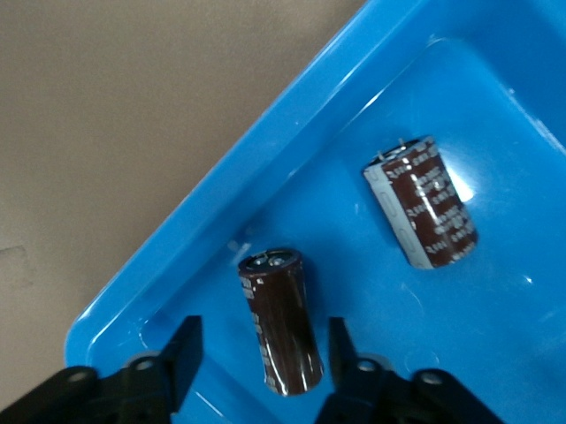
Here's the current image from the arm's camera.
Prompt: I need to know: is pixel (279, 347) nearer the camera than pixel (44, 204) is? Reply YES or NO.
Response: YES

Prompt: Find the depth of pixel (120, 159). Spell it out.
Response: seven inches

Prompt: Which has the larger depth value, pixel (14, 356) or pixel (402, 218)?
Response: pixel (14, 356)

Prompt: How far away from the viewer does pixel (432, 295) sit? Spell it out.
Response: six inches

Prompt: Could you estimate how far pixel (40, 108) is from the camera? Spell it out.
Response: seven inches

